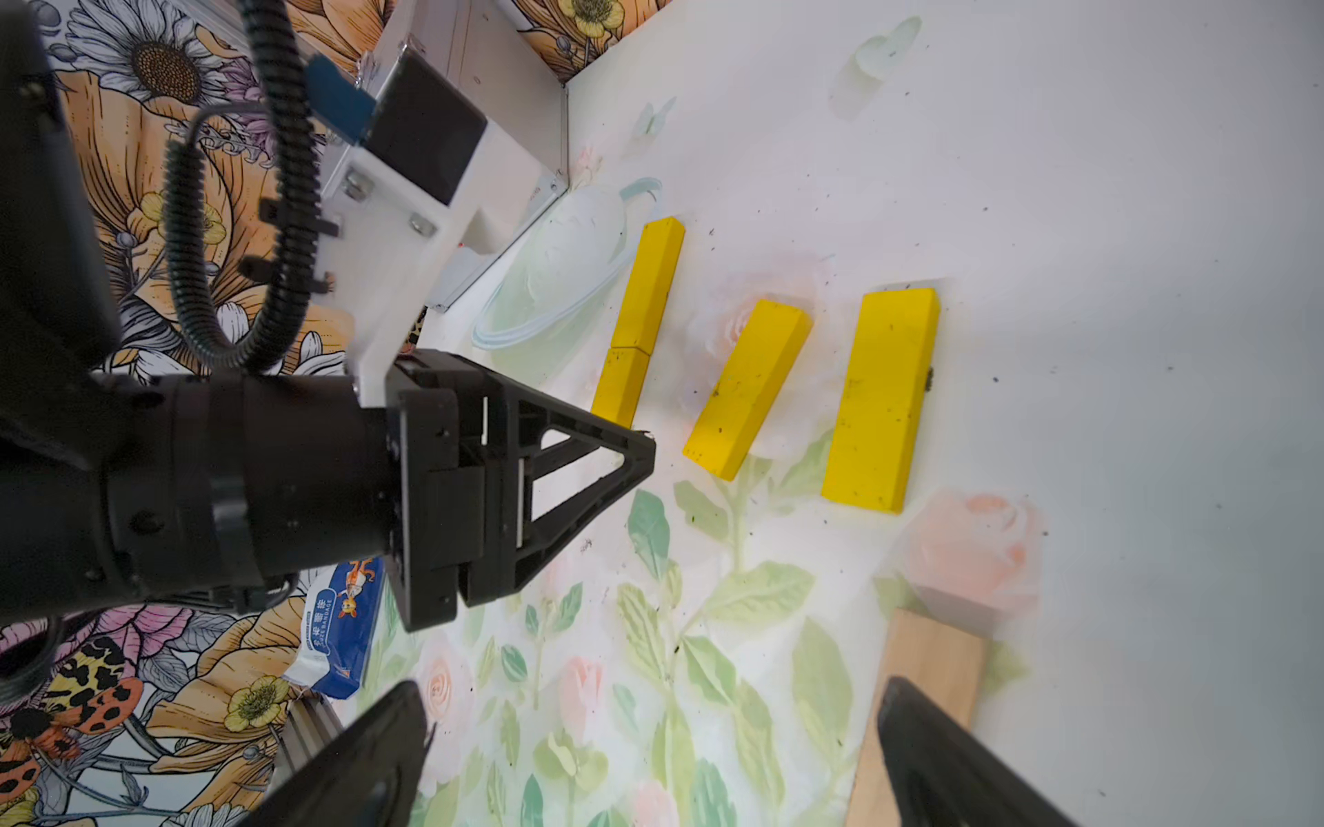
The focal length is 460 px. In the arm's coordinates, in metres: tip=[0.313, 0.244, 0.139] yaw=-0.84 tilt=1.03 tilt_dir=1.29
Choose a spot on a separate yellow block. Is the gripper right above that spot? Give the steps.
Separate yellow block: at (664, 233)
Where the gripper would land: (867, 659)
Error right in the picture ≈ -0.098 m
Error up in the picture ≈ 0.252 m
Picture right, in the arm's axes = (cos(yaw), sin(yaw)) = (cos(-0.84), sin(-0.84)) = (0.667, -0.745)
Picture up, in the arm's axes = (-sin(yaw), cos(yaw)) = (0.745, 0.667)
Move = error right × picture right + error up × picture up = -0.098 × (0.667, -0.745) + 0.252 × (0.745, 0.667) = (0.122, 0.241) m
New position = tip + move = (0.313, 0.244) + (0.122, 0.241) = (0.435, 0.485) m
Distance to move = √(0.122² + 0.241²) = 0.270 m
Lined up (within 0.02 m)? 0.270 ≥ 0.02, so no
